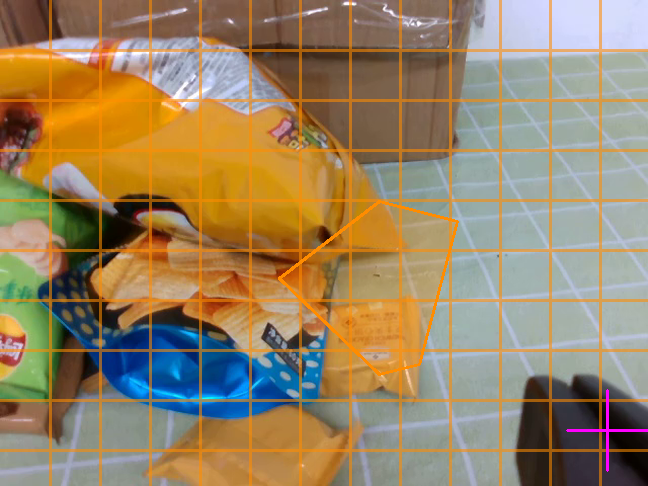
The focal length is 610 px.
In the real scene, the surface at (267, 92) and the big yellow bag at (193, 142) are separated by 2 inches, point to point.
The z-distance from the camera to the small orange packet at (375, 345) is 12 inches.
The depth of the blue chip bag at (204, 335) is 10 inches.
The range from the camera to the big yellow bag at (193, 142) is 11 inches.
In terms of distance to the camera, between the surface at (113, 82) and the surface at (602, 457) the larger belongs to the surface at (113, 82).
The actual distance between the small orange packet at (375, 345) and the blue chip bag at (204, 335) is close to 4 inches.
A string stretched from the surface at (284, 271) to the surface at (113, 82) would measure 5 inches.
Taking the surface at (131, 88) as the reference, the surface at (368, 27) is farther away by 4 inches.
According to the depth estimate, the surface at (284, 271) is 12 inches from the camera.
